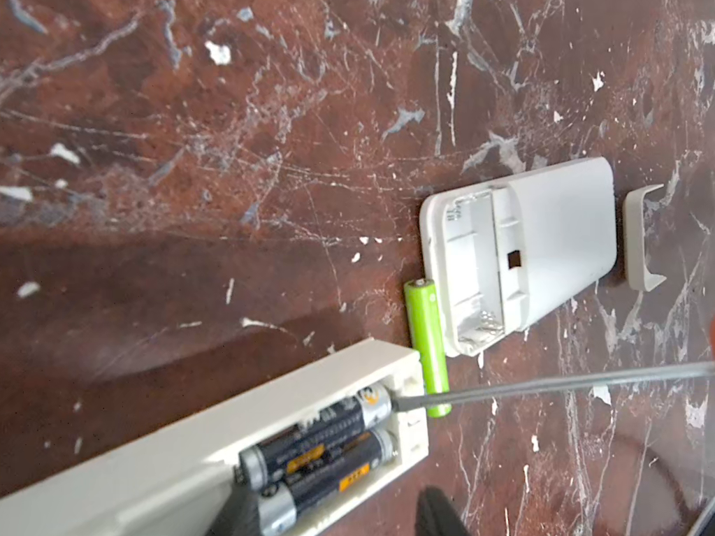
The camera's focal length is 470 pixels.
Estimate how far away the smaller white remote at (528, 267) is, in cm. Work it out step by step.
True size ≈ 5.4 cm
Edges: (507, 176), (541, 318)
Size in pixels = √((541 - 507)² + (318 - 176)²) = 146 px
Depth = focal length · true size / size in pixels = 470 · 5.4 / 146 = 17.4 cm
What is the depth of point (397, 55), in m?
0.153
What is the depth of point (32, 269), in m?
0.091
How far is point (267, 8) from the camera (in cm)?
12.2
